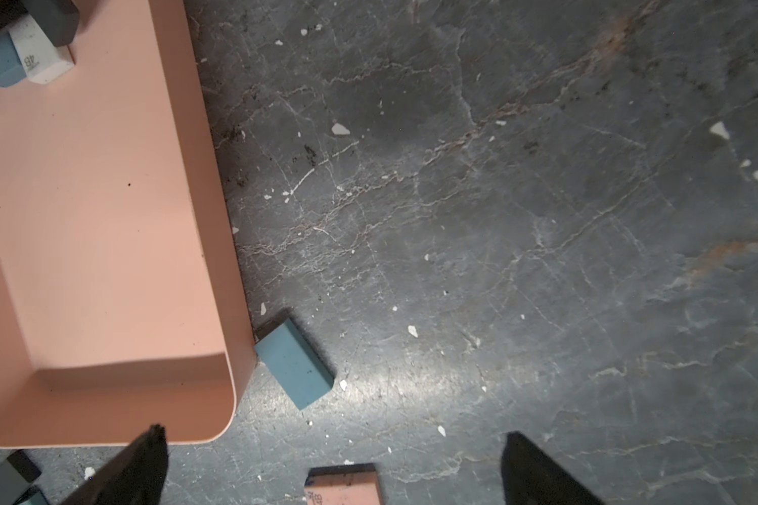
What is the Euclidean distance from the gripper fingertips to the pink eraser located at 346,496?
About 0.134 m.

